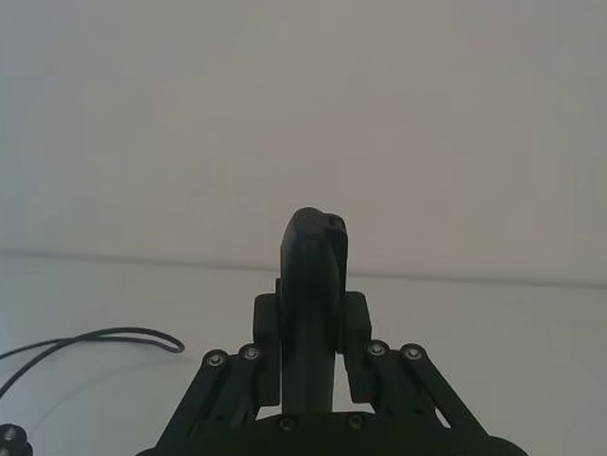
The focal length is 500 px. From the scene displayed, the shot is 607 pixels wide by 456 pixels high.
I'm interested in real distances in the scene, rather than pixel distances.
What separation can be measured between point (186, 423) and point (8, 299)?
24.37 inches

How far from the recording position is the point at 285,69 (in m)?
0.508

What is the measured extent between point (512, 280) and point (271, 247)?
0.280 metres

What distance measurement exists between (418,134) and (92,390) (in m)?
0.397

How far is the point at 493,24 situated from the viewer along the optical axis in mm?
431

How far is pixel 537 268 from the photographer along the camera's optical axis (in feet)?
1.734

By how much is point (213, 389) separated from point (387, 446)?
5.3 centimetres

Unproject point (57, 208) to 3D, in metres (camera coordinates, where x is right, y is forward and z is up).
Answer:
(-0.359, 0.715, 0.028)

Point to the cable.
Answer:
(75, 339)

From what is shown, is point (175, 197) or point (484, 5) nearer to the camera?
point (484, 5)

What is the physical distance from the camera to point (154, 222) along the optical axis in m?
0.669

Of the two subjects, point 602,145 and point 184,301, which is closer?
point 602,145

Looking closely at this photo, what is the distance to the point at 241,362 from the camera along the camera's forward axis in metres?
0.148

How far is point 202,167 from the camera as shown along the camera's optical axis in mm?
600

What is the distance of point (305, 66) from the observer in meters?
0.500

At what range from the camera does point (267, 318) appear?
0.162 meters

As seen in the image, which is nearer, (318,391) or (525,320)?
(318,391)

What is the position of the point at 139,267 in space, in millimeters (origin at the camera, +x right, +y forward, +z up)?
(-225, 676, -54)
